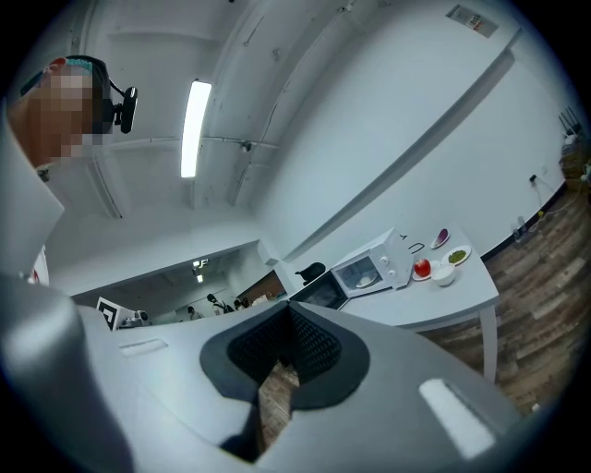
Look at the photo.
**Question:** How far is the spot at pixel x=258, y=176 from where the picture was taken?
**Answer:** Somewhere near 276.6 centimetres.

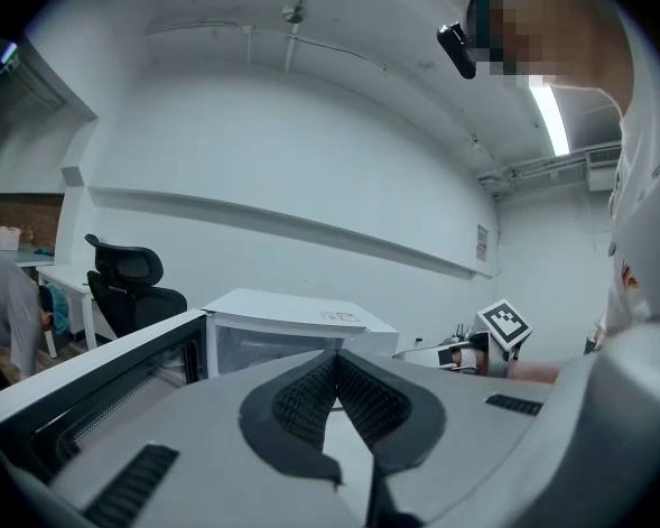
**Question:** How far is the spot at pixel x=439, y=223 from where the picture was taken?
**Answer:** Somewhere near 177.0 centimetres.

